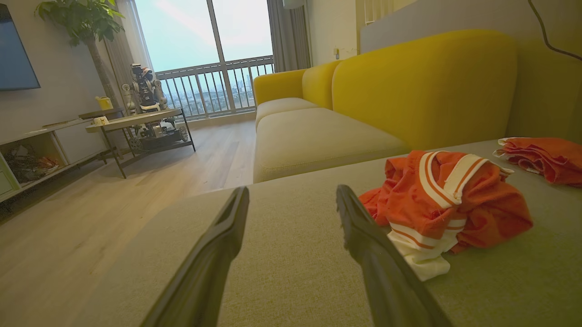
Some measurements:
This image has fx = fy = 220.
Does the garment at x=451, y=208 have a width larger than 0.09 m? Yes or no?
yes
